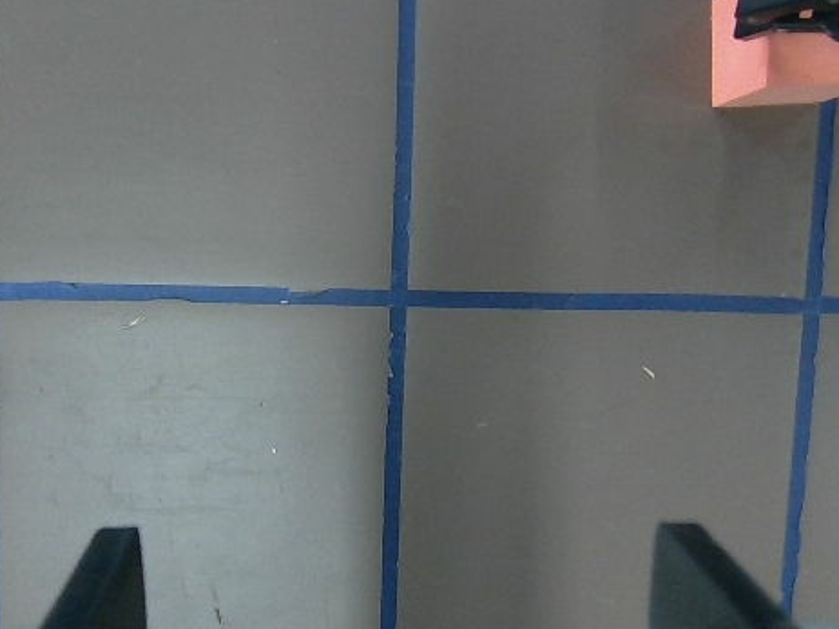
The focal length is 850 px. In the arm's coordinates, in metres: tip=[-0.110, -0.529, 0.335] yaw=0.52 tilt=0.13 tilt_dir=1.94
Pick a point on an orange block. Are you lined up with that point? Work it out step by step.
Orange block: pixel (769, 67)
Spot straight below the gripper: (358, 356)
Gap right in the picture ≈ 0.204 m
Gap up in the picture ≈ 0.146 m
Picture right, in the arm's axes = (cos(yaw), sin(yaw)) = (cos(0.52), sin(0.52)) = (0.868, 0.497)
Picture up, in the arm's axes = (-sin(yaw), cos(yaw)) = (-0.497, 0.868)
Move = gap right × picture right + gap up × picture up = 0.204 × (0.868, 0.497) + 0.146 × (-0.497, 0.868) = (0.105, 0.228) m
Target = tip + move = (-0.110, -0.529) + (0.105, 0.228) = (-0.005, -0.301) m
Length of the move = √(0.105² + 0.228²) = 0.251 m
Lined up (within 0.02 m)? 0.251 ≥ 0.02, so no
